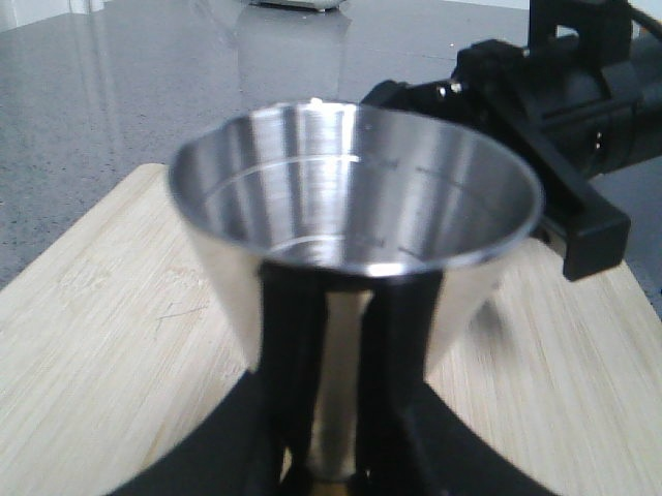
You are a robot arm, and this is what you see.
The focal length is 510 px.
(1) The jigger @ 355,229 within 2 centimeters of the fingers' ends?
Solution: No.
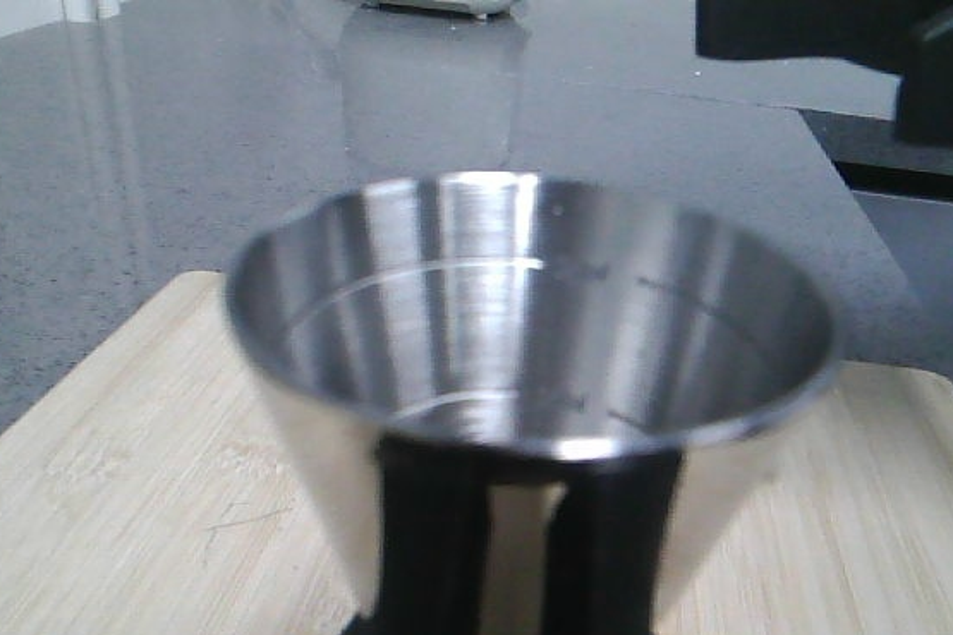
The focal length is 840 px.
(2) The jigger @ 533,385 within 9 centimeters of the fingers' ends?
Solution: Yes.
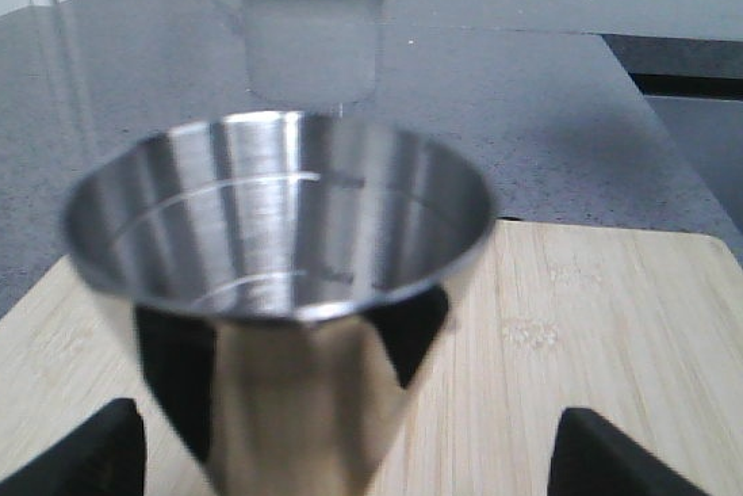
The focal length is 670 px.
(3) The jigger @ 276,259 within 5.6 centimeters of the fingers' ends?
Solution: Yes.
